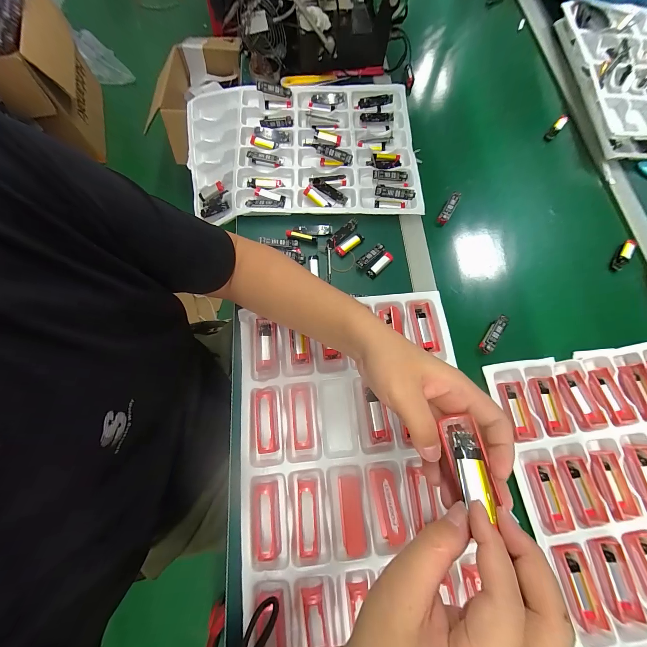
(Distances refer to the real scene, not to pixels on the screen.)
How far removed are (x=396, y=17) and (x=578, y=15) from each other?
0.540 meters

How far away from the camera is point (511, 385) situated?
1.360ft

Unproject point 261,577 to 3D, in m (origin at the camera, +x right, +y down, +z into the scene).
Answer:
(-0.072, 0.295, 0.320)

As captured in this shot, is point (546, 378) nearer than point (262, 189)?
Yes

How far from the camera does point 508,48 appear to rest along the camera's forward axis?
2.744 feet

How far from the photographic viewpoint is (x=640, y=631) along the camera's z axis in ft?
1.081

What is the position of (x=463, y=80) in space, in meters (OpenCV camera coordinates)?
(0.504, -0.872, 0.987)

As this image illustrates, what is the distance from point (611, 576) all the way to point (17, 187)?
0.701m

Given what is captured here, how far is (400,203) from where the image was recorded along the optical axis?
502 millimetres

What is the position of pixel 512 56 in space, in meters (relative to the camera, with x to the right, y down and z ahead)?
(0.586, -0.826, 0.851)

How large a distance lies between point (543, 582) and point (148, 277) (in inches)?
13.81

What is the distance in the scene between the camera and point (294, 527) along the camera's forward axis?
34.2cm

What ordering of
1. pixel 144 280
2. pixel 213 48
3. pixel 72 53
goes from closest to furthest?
pixel 144 280, pixel 213 48, pixel 72 53

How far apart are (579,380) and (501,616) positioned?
0.415 metres

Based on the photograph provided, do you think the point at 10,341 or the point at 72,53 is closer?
the point at 10,341

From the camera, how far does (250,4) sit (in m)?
0.508

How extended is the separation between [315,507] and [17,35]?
228.8 centimetres

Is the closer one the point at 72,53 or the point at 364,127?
the point at 364,127

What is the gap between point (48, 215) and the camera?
180 millimetres

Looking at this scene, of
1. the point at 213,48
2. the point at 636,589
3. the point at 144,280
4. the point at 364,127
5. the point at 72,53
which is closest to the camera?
the point at 144,280

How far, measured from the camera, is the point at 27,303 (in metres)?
0.173

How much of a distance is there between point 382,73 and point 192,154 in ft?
1.546

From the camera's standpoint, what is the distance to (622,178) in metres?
0.577
